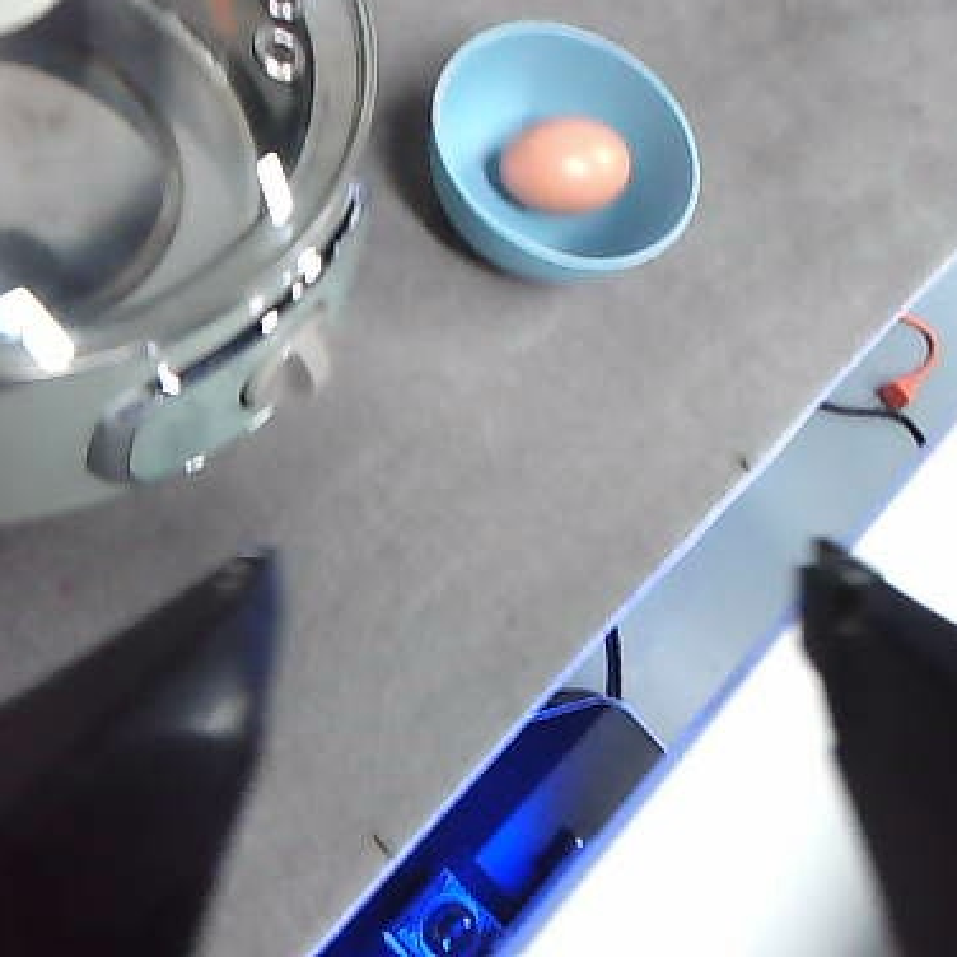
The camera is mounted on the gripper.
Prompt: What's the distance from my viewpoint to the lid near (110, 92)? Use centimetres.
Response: 44.2 centimetres.

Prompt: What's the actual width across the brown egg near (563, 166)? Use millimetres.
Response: 54 millimetres.

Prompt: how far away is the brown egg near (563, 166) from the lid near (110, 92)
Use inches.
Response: 7.1 inches.

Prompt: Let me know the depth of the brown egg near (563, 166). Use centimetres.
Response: 48.1 centimetres.

